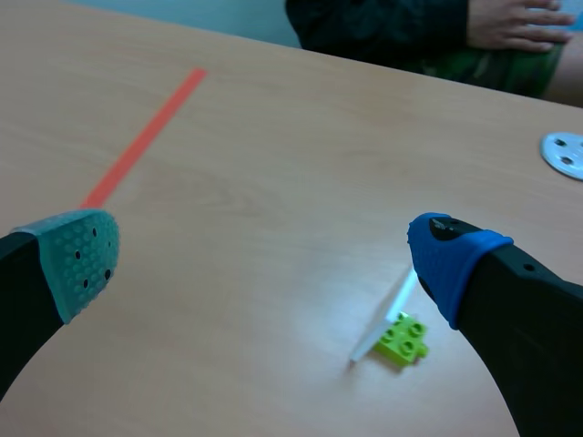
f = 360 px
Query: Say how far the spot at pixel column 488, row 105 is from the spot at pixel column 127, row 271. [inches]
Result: 18.5
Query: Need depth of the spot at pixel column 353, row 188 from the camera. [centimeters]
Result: 37.7
